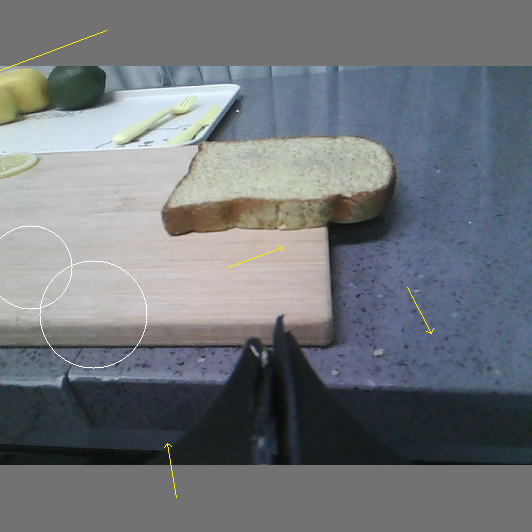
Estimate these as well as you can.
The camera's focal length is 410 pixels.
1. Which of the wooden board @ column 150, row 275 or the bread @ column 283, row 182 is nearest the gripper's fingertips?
the wooden board
